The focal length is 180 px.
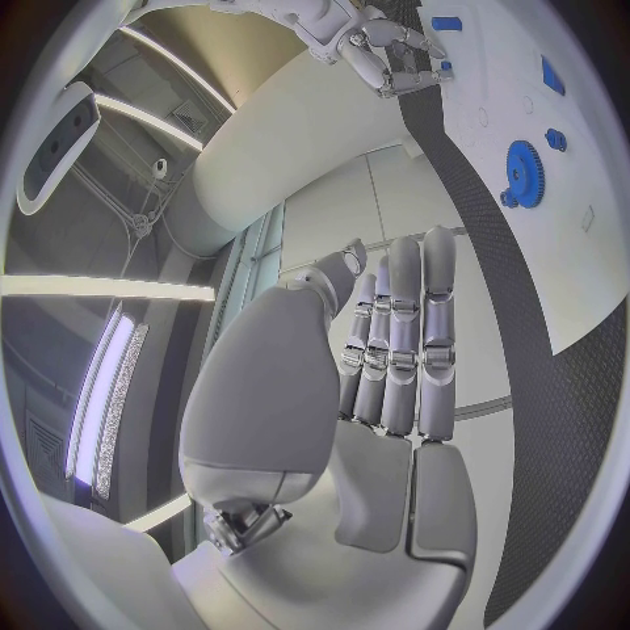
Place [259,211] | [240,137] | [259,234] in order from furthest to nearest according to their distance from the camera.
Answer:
1. [259,234]
2. [259,211]
3. [240,137]

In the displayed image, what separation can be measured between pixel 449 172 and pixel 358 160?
62.31 inches

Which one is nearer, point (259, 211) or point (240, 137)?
point (240, 137)

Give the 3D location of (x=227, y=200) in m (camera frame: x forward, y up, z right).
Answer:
(1.392, 0.875, -0.848)

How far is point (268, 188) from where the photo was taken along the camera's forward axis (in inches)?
53.88

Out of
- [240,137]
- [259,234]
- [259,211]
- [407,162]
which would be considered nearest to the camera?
[240,137]

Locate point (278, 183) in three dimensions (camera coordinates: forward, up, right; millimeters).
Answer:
(1340, 924, -343)

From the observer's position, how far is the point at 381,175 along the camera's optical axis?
4.412 ft

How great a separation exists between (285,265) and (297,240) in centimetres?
22.3

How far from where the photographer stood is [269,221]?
85.03 inches

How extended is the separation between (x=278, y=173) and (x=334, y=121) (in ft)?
1.826

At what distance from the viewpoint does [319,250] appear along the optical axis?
140.2 cm

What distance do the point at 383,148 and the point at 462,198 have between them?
164.9cm

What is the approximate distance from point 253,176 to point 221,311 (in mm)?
1163

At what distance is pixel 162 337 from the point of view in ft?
4.757

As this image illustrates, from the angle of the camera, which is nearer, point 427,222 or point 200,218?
point 427,222

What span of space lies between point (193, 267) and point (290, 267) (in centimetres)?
141.4

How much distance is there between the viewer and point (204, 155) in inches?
44.82

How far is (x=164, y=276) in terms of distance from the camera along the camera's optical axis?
59.64 inches

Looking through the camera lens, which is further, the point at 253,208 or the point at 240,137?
the point at 253,208

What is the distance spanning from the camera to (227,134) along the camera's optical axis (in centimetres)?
97.8

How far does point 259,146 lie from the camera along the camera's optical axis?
105.5 cm

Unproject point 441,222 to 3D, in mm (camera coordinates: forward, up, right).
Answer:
(964, 512, 826)
